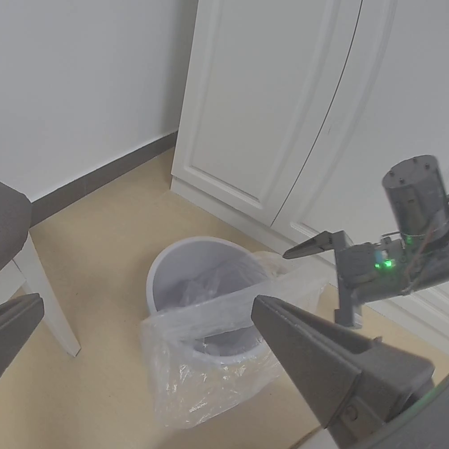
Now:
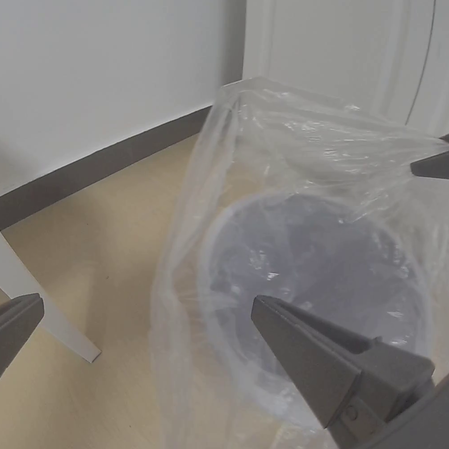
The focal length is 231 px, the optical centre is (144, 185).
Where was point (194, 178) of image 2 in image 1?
[137, 209]
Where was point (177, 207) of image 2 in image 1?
[125, 235]
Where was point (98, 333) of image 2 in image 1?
[77, 335]
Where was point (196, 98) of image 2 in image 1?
[139, 137]
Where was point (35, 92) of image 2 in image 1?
[12, 144]
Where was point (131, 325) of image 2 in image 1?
[99, 327]
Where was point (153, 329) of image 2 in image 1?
[116, 328]
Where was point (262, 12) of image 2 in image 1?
[199, 85]
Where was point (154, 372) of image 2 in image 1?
[120, 357]
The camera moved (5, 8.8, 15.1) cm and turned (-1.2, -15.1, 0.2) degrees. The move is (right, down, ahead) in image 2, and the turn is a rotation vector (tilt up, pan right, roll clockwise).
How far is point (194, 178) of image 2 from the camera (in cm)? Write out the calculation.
Same point in image 1: (137, 209)
Lens distortion: small
Corrected for the turn = (137, 209) rotated by (1.2, 15.1, -0.2) degrees = (199, 205)
Parallax in y = 205 − 178 = 27 px
Pixels from centre = 205 − 185 = 20 px
Depth = (focal length × move down − pixels from centre × move ahead) ÷ parallax = (231 × 8.8 − 20 × 15.1) ÷ 27 = (2032.8 − 302) ÷ 27 = 1730.8 ÷ 27 = 64.1 cm
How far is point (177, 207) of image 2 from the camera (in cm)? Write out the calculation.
Same point in image 1: (125, 235)
Lens distortion: small
Corrected for the turn = (125, 235) rotated by (1.2, 15.1, -0.2) degrees = (187, 231)
Parallax in y = 231 − 207 = 24 px
Pixels from centre = 231 − 185 = 46 px
Depth = (focal length × move down − pixels from centre × move ahead) ÷ parallax = (231 × 8.8 − 46 × 15.1) ÷ 24 = (2032.8 − 694.6) ÷ 24 = 1338.2 ÷ 24 = 55.8 cm
